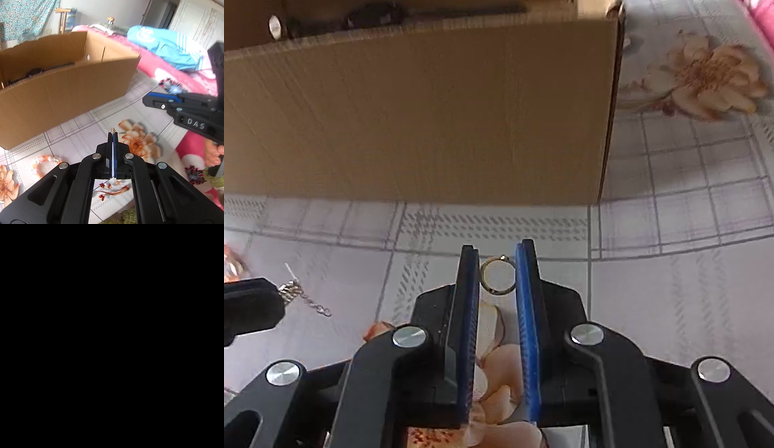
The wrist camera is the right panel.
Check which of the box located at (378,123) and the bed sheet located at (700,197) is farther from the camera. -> the bed sheet
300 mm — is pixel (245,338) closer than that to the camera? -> yes
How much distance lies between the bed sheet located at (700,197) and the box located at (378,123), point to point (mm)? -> 160 mm
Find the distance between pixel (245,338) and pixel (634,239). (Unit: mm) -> 211 mm
